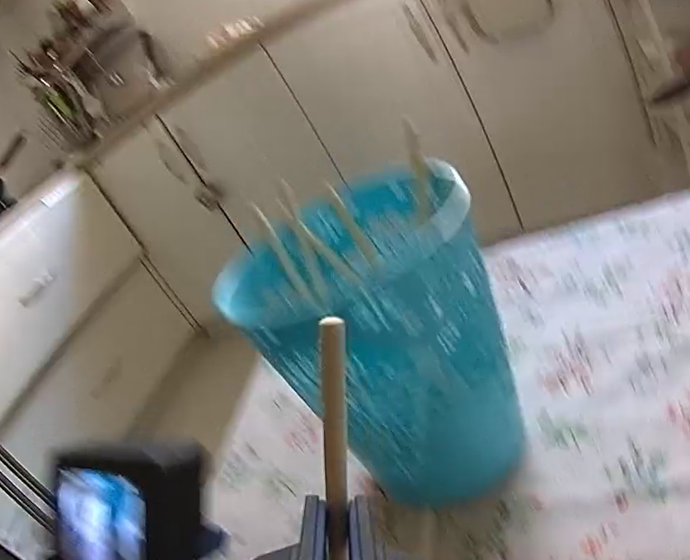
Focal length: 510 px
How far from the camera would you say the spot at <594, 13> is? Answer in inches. Roughly 32.9 inches from the viewpoint.
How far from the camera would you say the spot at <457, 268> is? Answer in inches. Roughly 8.2 inches from the viewpoint.
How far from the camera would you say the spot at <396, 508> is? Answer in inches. Roughly 11.0 inches from the viewpoint.
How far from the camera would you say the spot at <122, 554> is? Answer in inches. Roughly 6.2 inches from the viewpoint.
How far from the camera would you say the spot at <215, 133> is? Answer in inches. Roughly 49.3 inches from the viewpoint.
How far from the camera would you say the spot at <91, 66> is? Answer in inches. Roughly 64.0 inches from the viewpoint.
